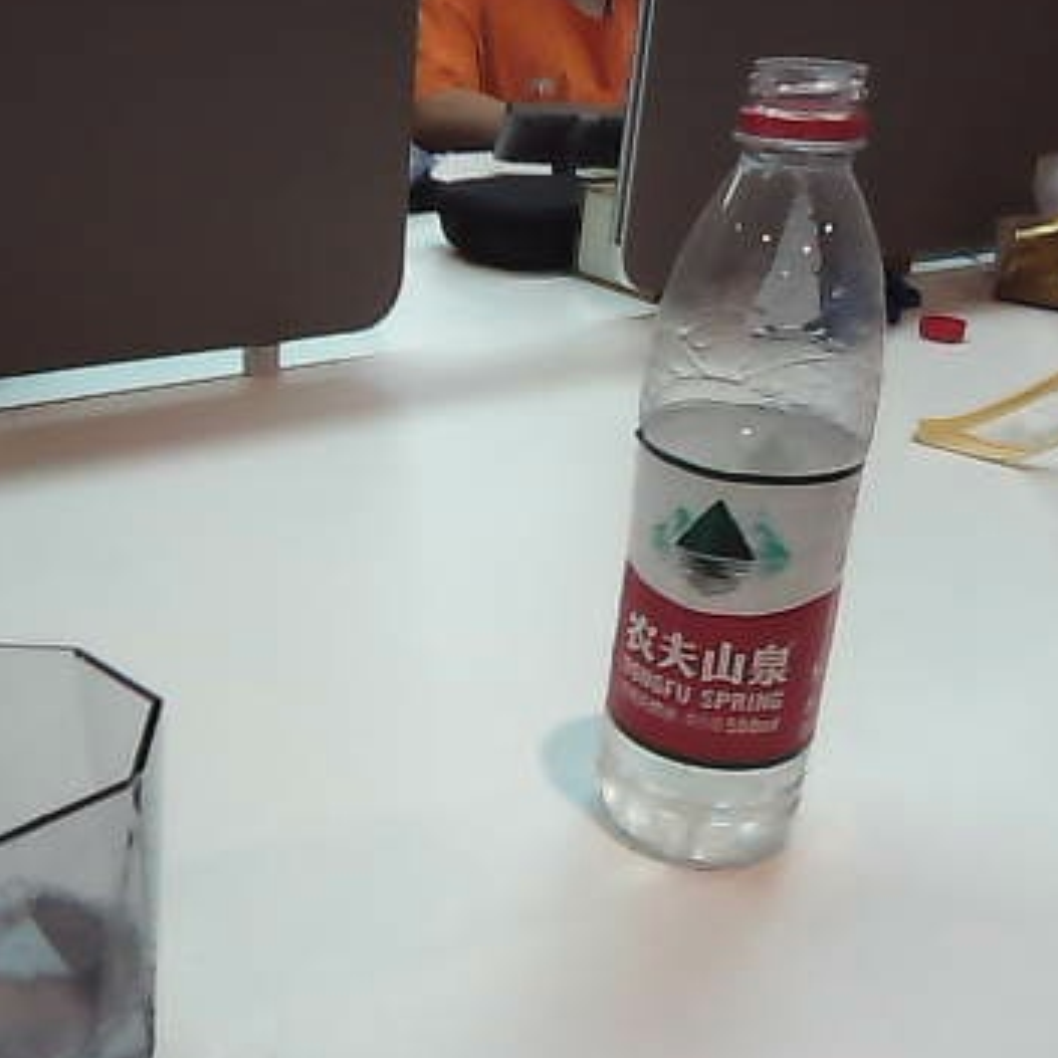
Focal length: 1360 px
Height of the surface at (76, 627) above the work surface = 0.0 cm
